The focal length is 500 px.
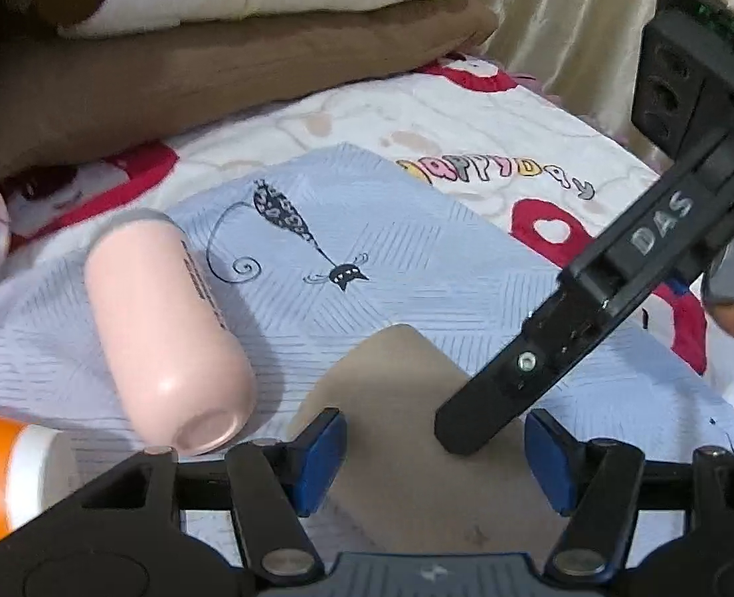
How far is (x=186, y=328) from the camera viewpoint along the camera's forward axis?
193mm

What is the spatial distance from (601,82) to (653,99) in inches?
33.15

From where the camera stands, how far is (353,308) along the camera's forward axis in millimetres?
290

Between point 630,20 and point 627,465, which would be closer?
point 627,465

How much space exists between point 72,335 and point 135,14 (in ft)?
0.798

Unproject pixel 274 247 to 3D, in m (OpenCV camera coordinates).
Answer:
(-0.059, -0.032, 0.313)

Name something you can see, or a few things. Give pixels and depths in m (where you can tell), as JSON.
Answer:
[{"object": "grey cat-print cloth", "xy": [359, 237], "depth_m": 0.334}, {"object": "beige cup", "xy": [417, 425]}]

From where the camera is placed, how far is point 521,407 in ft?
0.436

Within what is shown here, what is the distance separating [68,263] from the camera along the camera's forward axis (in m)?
0.256

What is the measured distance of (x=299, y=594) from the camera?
5.5 cm

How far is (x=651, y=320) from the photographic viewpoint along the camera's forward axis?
37.4cm

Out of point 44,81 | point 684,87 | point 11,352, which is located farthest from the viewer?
point 44,81

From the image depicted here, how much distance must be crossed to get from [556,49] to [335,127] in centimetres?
73.1

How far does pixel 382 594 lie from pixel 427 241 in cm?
30.3

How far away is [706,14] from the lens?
0.412 ft

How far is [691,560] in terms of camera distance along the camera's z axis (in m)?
0.050

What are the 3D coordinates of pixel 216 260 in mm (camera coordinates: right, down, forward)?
(-94, -23, 296)

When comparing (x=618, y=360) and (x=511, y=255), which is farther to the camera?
(x=511, y=255)
